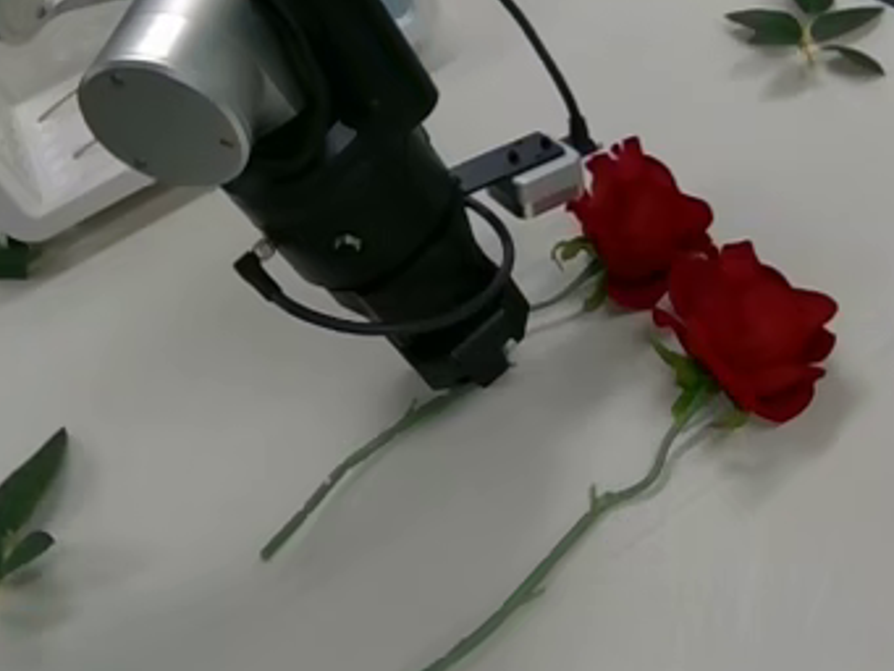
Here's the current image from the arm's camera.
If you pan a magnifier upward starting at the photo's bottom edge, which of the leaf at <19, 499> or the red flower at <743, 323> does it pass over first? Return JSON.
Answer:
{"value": "the leaf"}
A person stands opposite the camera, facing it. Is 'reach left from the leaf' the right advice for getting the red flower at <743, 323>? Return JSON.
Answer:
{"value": "yes"}
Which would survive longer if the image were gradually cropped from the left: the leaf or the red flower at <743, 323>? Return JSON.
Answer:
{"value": "the red flower"}
